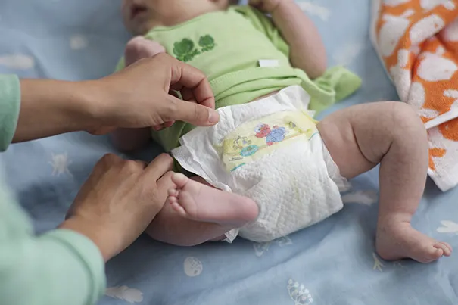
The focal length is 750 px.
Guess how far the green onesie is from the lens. 27.5 in
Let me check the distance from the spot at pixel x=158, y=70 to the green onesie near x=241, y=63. 4.6 in
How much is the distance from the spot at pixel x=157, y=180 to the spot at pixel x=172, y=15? 7.9 in
